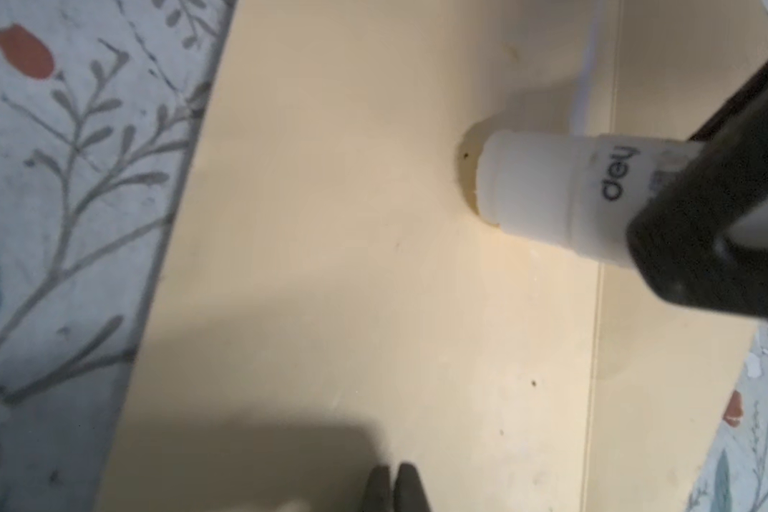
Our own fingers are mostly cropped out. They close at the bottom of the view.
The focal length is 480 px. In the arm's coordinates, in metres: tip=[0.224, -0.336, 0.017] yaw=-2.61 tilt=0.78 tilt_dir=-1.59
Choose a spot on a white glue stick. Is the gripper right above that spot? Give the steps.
White glue stick: at (565, 190)
Where the gripper would land: (375, 489)
Error right in the image ≈ 0.030 m
Error up in the image ≈ 0.055 m
Image right, in the arm's axes = (cos(yaw), sin(yaw)) = (cos(-2.61), sin(-2.61)) = (-0.862, -0.507)
Image up, in the arm's axes = (-sin(yaw), cos(yaw)) = (0.507, -0.862)
Move = error right * image right + error up * image up = 0.030 * (-0.862, -0.507) + 0.055 * (0.507, -0.862) = (0.002, -0.063) m
Target = tip + move = (0.224, -0.336) + (0.002, -0.063) = (0.226, -0.399) m
Length of the move = sqrt(0.002^2 + (-0.063)^2) = 0.063 m
Lined up (within 0.02 m)? 0.063 >= 0.02, so no
